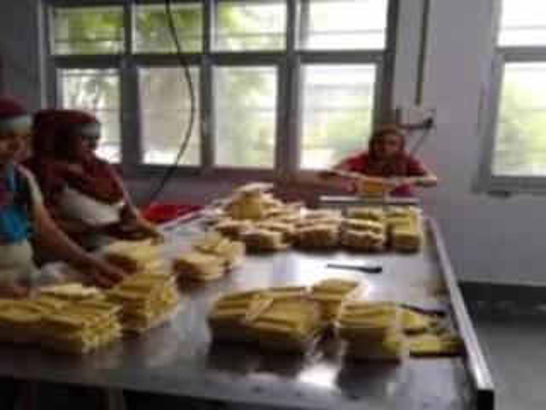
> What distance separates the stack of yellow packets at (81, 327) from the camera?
It's 244.2 cm away.
